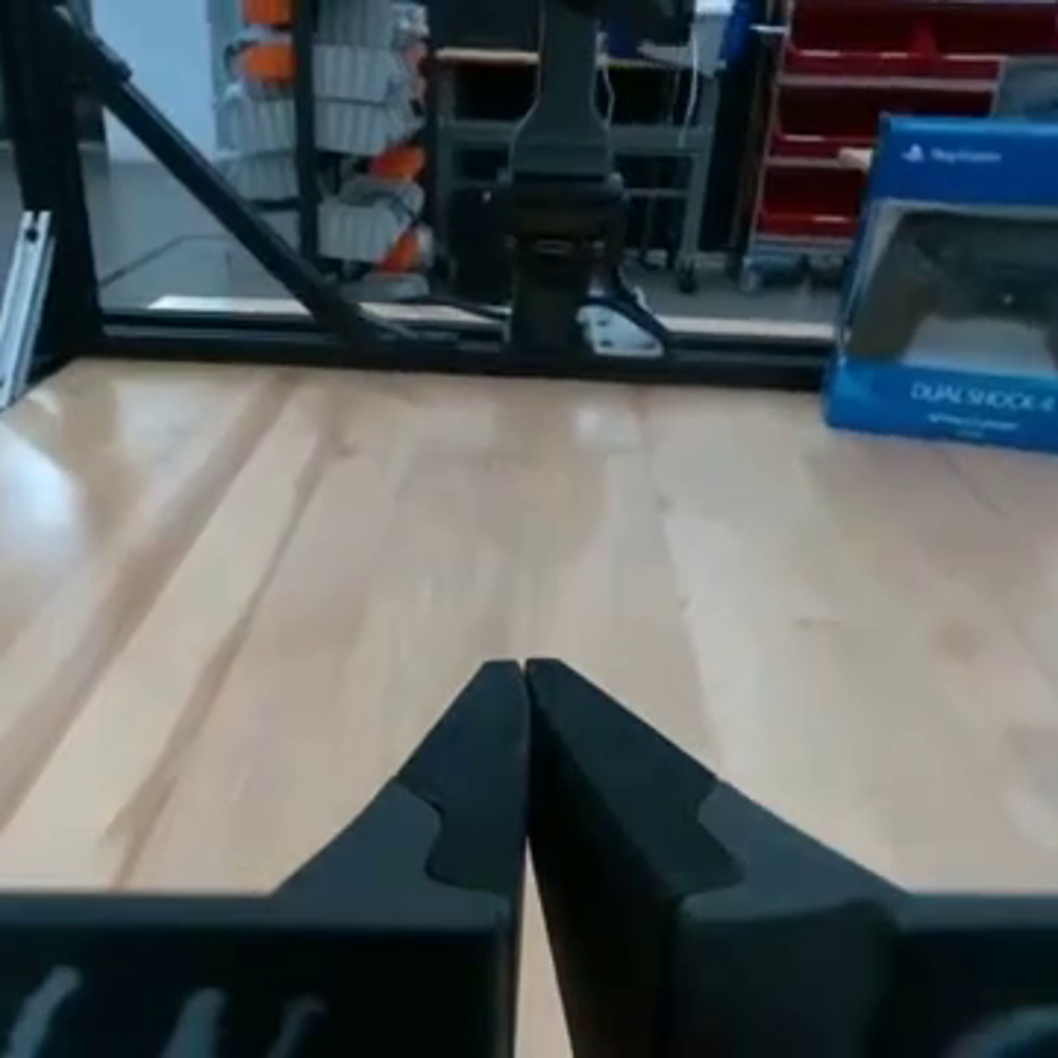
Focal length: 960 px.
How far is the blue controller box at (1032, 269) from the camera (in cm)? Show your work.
True size ~ 17.9 cm
Endpoints: (1013, 444), (1049, 126)
Size in pixels = sqrt((1049 - 1013)**2 + (444 - 126)**2) = 320 px
Depth = focal length * true size / size in pixels = 960 * 17.9 / 320 = 53.7 cm
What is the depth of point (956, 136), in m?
0.514
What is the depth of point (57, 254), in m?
0.681
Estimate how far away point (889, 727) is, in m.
0.352
